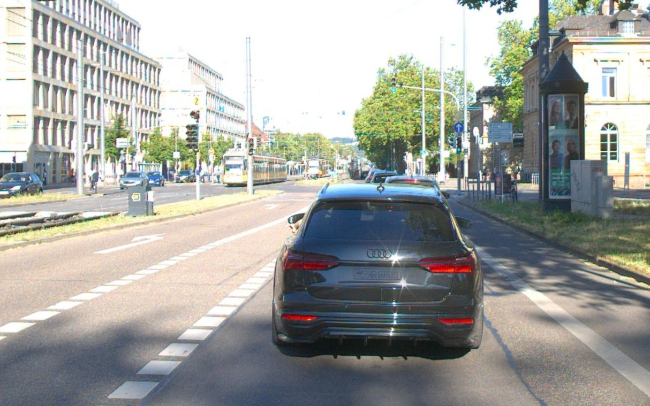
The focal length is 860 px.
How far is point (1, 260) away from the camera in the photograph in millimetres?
14900

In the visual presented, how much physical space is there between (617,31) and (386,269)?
60.0 metres

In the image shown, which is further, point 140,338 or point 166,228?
point 166,228

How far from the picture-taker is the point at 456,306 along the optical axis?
682 centimetres

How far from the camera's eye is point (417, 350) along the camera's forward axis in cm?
712

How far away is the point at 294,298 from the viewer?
6887 mm

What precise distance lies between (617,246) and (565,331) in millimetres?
8458

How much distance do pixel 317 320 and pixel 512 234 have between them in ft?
53.1

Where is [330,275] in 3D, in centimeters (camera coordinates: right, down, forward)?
(5, 55, 698)

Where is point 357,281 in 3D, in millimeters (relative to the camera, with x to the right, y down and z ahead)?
(262, 595, 6902)

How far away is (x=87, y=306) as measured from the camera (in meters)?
10.00

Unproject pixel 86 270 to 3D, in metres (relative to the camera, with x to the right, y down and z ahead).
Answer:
(-3.63, 0.99, 13.55)

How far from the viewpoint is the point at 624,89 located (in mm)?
61663

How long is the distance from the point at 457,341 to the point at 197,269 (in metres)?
7.69

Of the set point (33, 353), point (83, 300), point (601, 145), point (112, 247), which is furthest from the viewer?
point (601, 145)

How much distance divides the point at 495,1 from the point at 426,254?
16.2 meters

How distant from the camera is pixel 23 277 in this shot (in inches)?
495

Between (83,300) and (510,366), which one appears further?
(83,300)

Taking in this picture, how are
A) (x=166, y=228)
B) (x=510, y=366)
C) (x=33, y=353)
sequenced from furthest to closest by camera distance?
(x=166, y=228) > (x=33, y=353) > (x=510, y=366)

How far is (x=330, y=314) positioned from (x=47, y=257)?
986cm

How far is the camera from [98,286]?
458 inches

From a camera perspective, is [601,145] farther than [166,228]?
Yes

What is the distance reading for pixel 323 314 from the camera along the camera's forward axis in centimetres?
691
